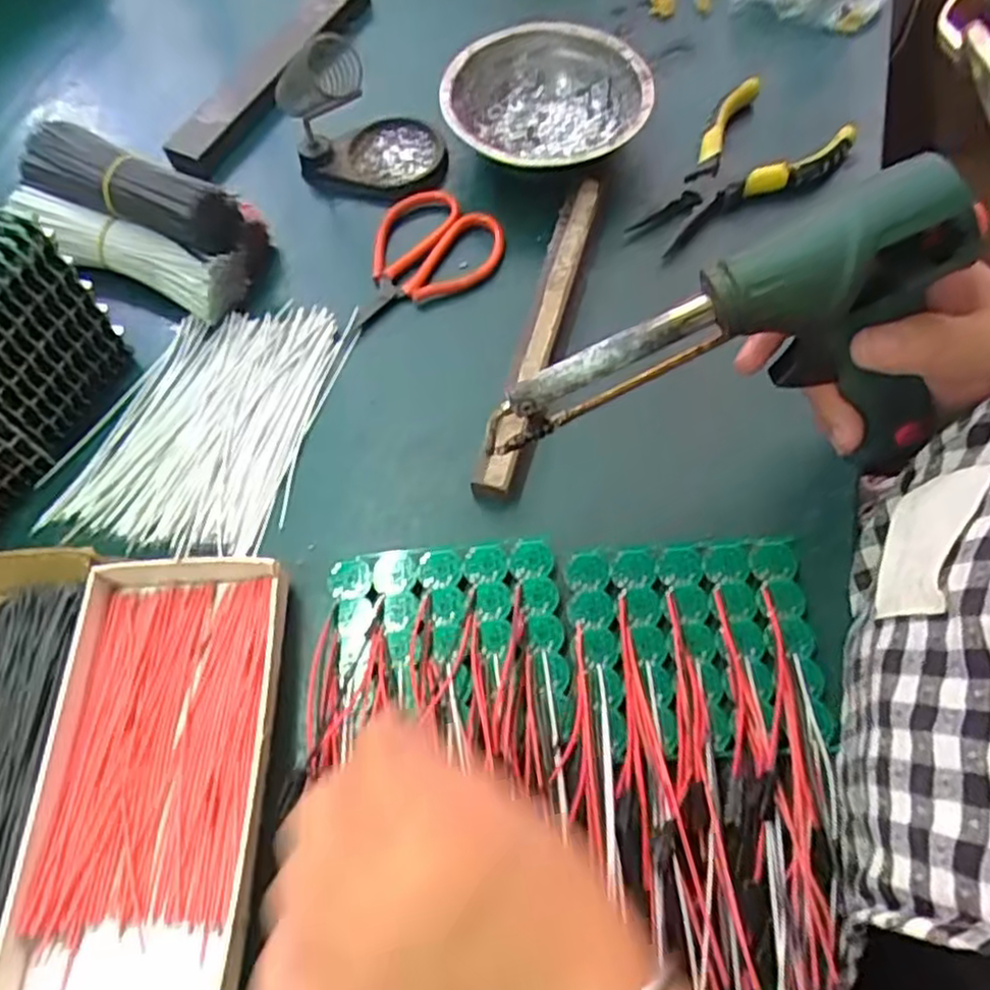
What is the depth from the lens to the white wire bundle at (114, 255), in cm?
45.1
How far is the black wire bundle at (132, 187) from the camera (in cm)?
42.8
